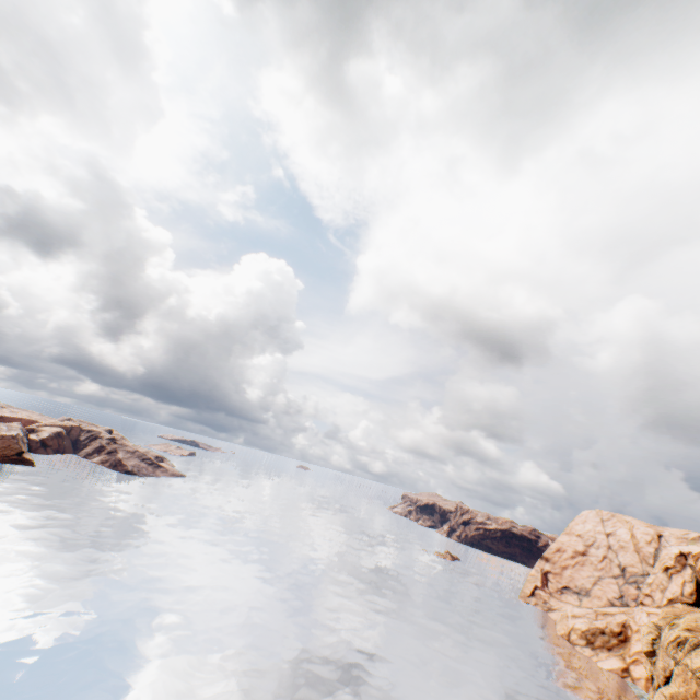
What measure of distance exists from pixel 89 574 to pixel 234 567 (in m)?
23.4

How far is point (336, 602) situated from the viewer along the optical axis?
200 ft

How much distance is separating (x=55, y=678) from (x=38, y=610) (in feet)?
38.6

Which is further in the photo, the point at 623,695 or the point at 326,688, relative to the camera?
the point at 623,695

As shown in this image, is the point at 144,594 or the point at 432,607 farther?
the point at 432,607

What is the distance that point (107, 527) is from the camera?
67.0 m

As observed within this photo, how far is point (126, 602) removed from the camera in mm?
44375

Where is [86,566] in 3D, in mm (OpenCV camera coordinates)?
(-38118, 31303, 50719)

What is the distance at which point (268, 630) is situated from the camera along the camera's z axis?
46.5 meters

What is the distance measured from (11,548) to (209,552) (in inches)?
1171

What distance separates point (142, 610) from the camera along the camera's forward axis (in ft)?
143

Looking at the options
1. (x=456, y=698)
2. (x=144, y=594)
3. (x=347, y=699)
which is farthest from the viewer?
(x=144, y=594)

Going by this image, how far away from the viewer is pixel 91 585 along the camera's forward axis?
4597 centimetres

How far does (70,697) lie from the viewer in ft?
95.0

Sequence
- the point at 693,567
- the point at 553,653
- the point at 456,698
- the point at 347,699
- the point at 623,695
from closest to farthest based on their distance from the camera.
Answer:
the point at 347,699 → the point at 456,698 → the point at 623,695 → the point at 553,653 → the point at 693,567

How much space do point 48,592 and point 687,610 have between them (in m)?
94.5

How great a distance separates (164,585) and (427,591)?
56.6m

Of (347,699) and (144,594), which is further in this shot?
(144,594)

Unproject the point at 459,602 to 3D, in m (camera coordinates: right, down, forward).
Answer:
(24.42, 56.00, 77.75)

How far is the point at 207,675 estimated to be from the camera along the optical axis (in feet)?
116

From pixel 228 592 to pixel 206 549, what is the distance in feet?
58.9

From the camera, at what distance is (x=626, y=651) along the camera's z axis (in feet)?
210

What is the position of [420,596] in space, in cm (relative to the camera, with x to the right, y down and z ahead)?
(1504, 5259, 7462)
